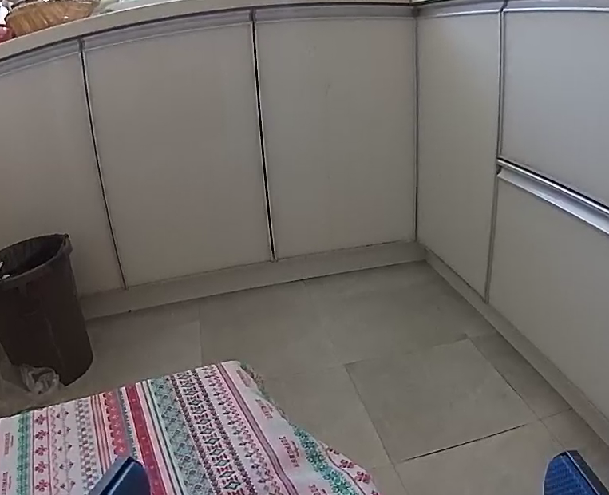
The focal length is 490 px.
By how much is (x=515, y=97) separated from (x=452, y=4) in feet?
0.99

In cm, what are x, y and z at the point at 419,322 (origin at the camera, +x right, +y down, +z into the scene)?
(27.0, 17.3, 113.0)

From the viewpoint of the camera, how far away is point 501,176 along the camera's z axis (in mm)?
895

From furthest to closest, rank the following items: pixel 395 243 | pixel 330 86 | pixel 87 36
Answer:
1. pixel 395 243
2. pixel 330 86
3. pixel 87 36

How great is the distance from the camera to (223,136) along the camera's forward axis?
1.15 meters

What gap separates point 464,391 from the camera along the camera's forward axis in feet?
2.90

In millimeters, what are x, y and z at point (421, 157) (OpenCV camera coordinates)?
(298, -239, 1247)

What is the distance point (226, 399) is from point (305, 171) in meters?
0.78

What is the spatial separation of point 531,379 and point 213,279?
0.82 meters

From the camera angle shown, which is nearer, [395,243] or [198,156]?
[198,156]

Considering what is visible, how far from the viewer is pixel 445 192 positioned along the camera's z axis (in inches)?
44.86

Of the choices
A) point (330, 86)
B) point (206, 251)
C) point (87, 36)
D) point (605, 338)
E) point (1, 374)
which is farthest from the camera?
point (206, 251)

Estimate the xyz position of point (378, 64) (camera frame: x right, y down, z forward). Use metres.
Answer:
(0.173, -0.458, 1.154)

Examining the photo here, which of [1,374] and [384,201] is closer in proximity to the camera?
[1,374]

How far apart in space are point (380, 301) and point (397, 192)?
0.978 ft

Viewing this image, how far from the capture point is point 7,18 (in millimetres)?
1018

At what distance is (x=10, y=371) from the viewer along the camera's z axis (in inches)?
36.46

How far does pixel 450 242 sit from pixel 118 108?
2.800 feet

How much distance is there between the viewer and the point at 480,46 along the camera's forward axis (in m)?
0.88

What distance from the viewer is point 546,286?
79.9cm

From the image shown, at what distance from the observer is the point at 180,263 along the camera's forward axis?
1.25m

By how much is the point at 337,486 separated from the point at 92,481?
0.809 feet

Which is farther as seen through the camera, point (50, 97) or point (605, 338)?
point (50, 97)
